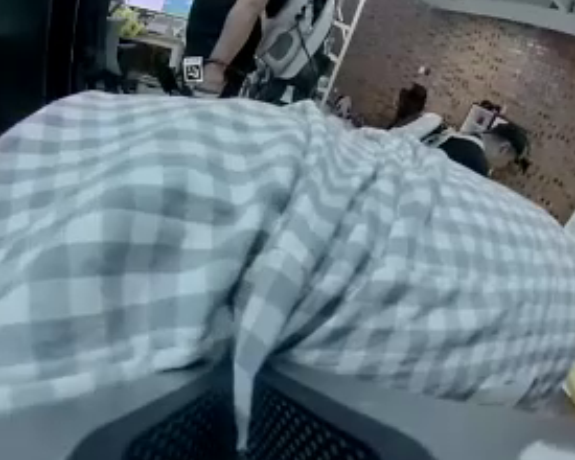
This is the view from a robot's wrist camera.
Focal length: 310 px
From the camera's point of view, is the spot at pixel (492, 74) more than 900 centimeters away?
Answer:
no
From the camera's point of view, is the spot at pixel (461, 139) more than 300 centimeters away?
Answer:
no
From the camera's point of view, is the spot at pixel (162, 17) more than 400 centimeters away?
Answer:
no
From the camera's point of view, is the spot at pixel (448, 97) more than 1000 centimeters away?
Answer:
no
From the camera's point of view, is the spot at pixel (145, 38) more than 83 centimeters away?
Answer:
yes
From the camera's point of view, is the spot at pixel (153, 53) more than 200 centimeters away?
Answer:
yes
